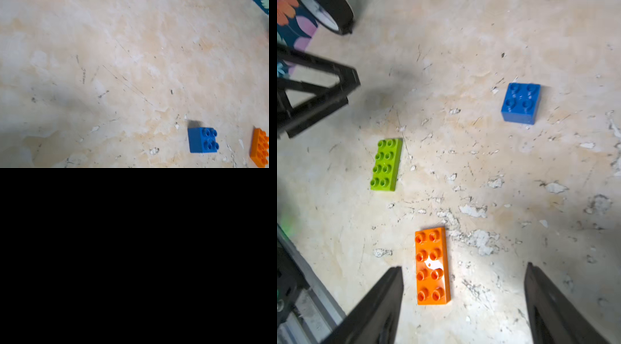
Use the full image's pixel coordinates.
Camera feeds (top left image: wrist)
Query: Would you say pixel column 159, row 33 or pixel column 110, row 50 is farther from the camera?
Result: Depth comparison of pixel column 159, row 33 and pixel column 110, row 50: the farther is pixel column 159, row 33.
Query: Pixel column 0, row 163 — depth? Round it.
Result: The camera depth at pixel column 0, row 163 is 11 cm.
Query: What distance is pixel column 236, row 59 from the camera at? Round it.
Result: As far as I can tell, pixel column 236, row 59 is 40 cm from the camera.
Query: If I'm looking through this camera, how far away is pixel column 119, row 88? Round it.
Result: From where the picture was taken, pixel column 119, row 88 is about 20 cm away.
Query: What depth does the camera see pixel column 220, row 145 at? Round it.
Result: Pixel column 220, row 145 sits 28 cm from the camera.
Query: What's the distance to pixel column 30, row 145 from the camera position? Round it.
Result: From the lens, pixel column 30, row 145 is about 13 cm away.
Query: Please compute the straight-line distance between pixel column 236, row 59 and pixel column 159, row 33. Round it.
Result: The estimated distance from pixel column 159, row 33 to pixel column 236, row 59 is 22 cm.
Query: Can you measure pixel column 0, row 163 to pixel column 110, row 50? Round it.
Result: The distance separating pixel column 0, row 163 and pixel column 110, row 50 is roughly 15 cm.
